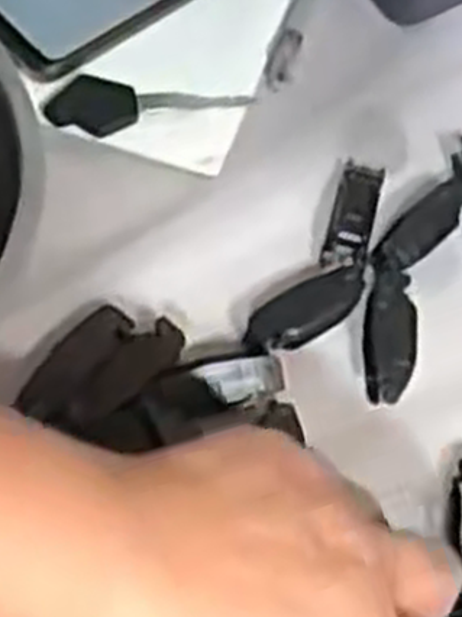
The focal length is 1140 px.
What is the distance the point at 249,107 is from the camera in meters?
0.472

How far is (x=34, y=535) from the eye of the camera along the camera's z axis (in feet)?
0.926

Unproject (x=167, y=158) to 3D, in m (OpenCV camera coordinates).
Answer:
(-0.026, -0.060, 0.460)

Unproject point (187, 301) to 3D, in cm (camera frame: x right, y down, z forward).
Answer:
(-1.6, -0.3, 43.4)

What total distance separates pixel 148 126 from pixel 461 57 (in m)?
0.146

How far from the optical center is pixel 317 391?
1.378 ft

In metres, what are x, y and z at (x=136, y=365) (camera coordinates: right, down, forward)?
(-0.032, 0.020, 0.403)

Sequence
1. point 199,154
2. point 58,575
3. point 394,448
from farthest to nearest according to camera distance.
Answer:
point 199,154 → point 394,448 → point 58,575

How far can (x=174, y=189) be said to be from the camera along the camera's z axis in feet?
1.474

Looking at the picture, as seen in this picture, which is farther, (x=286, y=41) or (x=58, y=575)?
(x=286, y=41)

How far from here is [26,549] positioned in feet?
0.922

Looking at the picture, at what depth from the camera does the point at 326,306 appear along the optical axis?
42.4 centimetres

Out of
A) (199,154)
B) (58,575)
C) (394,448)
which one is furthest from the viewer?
(199,154)

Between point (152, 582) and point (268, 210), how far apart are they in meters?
0.193

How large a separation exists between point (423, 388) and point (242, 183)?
107 millimetres

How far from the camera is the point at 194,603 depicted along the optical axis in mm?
284

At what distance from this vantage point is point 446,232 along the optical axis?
44.9 cm

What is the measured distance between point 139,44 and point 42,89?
4.5cm

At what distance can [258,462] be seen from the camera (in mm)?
307

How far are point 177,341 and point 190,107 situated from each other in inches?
4.47

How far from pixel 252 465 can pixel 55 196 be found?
17.9 cm

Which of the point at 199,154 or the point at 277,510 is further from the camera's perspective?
the point at 199,154

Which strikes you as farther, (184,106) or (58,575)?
(184,106)
